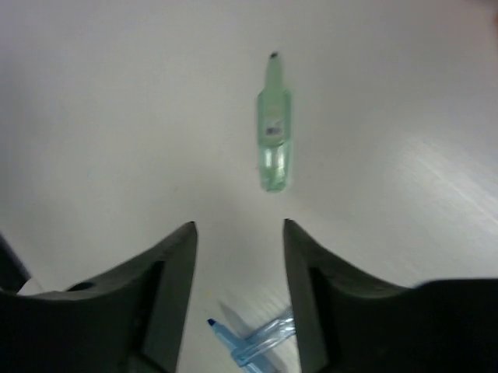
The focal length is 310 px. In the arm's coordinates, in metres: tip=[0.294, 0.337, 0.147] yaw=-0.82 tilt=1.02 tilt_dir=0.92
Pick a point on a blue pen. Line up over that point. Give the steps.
Blue pen: pixel (257, 363)
Going straight down, the gripper lands at: (282, 227)
Gap right in the picture ≈ -0.022 m
Gap up in the picture ≈ -0.108 m
Picture right, in the arm's axes = (cos(yaw), sin(yaw)) = (cos(-0.82), sin(-0.82)) = (0.682, -0.731)
Picture up, in the arm's axes = (-sin(yaw), cos(yaw)) = (0.731, 0.682)
Move = gap right × picture right + gap up × picture up = -0.022 × (0.682, -0.731) + (-0.108) × (0.731, 0.682) = (-0.094, -0.058) m
Target = tip + move = (0.294, 0.337) + (-0.094, -0.058) = (0.200, 0.279) m
Length of the move = √((-0.094)² + (-0.058)²) = 0.110 m
Lined up already (within 0.02 m)? 0.110 ≥ 0.02, so no
